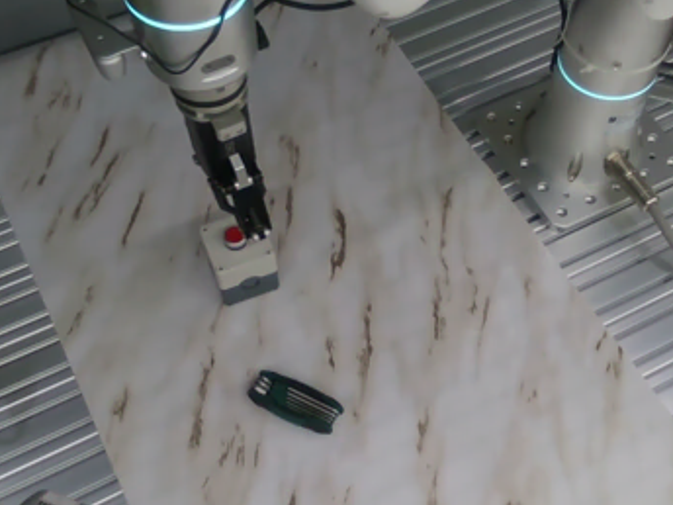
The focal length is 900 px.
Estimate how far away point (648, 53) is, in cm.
103.4
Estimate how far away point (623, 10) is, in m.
0.977
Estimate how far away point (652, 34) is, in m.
1.006
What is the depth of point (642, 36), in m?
1.004
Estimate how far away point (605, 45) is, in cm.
102.5
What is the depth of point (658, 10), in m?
0.972
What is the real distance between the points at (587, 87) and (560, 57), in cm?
5.3
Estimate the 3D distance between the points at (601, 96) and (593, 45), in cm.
7.6
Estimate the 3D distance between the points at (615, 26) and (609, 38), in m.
0.018
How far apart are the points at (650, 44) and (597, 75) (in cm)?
7.1
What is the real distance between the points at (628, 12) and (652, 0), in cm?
3.0
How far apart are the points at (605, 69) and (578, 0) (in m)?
0.084
